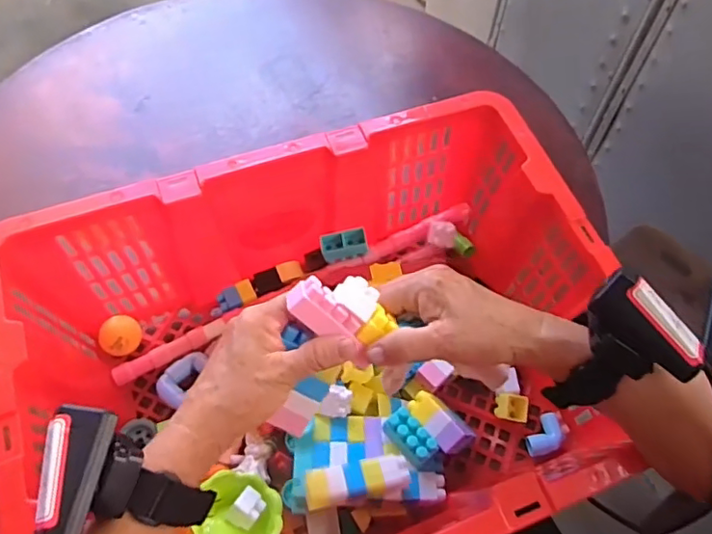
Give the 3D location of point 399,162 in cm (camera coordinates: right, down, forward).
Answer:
(4.2, -10.2, 56.0)

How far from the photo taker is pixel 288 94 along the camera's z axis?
2.533 feet

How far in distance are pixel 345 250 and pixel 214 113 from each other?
296mm

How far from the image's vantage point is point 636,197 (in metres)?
0.964

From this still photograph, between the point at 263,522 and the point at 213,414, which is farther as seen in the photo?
the point at 263,522

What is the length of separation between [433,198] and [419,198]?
1.7 centimetres

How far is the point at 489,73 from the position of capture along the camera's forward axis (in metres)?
0.780

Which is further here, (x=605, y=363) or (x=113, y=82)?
(x=113, y=82)

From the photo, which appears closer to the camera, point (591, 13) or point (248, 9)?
point (248, 9)

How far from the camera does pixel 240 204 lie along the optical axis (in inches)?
20.32

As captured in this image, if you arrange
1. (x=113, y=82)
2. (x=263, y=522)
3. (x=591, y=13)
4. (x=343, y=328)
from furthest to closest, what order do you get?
1. (x=591, y=13)
2. (x=113, y=82)
3. (x=263, y=522)
4. (x=343, y=328)

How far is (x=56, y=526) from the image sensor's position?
0.286 meters

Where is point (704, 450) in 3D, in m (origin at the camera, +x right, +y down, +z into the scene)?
(0.215, 0.113, 0.351)

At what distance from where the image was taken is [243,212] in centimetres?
52.6

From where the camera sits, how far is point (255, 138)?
712 millimetres

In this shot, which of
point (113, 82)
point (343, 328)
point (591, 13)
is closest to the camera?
point (343, 328)

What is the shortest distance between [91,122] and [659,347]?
2.258 ft

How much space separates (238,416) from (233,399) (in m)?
0.012

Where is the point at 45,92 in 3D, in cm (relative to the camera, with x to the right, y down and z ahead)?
(-40.0, -22.5, 74.5)

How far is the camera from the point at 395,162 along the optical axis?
55.9cm

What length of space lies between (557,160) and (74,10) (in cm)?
151.4

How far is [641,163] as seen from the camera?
3.066ft

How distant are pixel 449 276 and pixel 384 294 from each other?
1.80 inches
